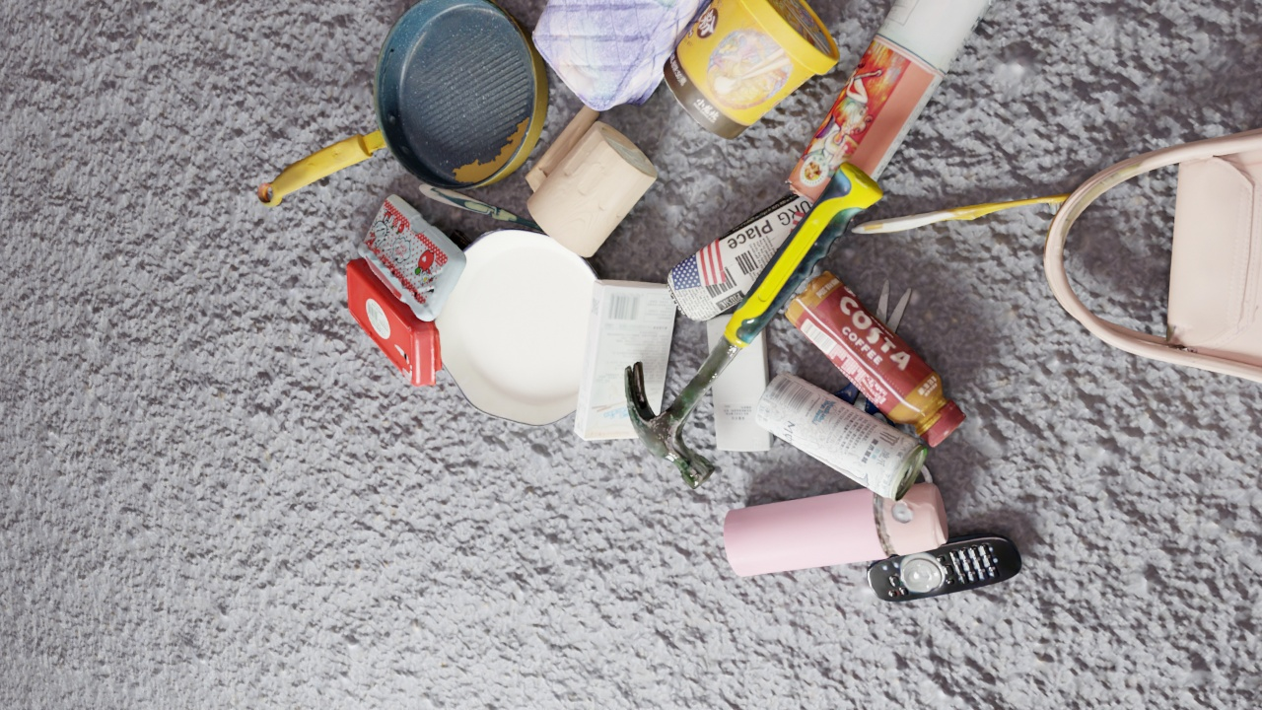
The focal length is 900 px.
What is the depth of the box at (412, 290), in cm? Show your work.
Edges: (389, 195), (432, 384)
Physical span across the view ≈ 20.6 cm
Span in pixels = √((432 - 389)² + (384 - 195)²) = 194 px
Depth = focal length · physical span / span in pixels = 900 · 20.6 / 194 = 95.6 cm
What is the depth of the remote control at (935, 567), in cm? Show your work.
Edges: (870, 585), (1017, 548)
Physical span across the view ≈ 13.9 cm
Span in pixels = √((1017 - 870)² + (585 - 548)²) = 152 px
Depth = focal length · physical span / span in pixels = 900 · 13.9 / 152 = 82.3 cm
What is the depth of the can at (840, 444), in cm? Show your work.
Edges: (761, 394), (916, 477)
Physical span across the view ≈ 15.7 cm
Span in pixels = √((916 - 761)² + (477 - 394)²) = 176 px
Depth = focal length · physical span / span in pixels = 900 · 15.7 / 176 = 80.3 cm
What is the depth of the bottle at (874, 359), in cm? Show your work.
Edges: (803, 288), (950, 434)
Physical span across the view ≈ 18.2 cm
Span in pixels = √((950 - 803)² + (434 - 288)²) = 207 px
Depth = focal length · physical span / span in pixels = 900 · 18.2 / 207 = 79.1 cm
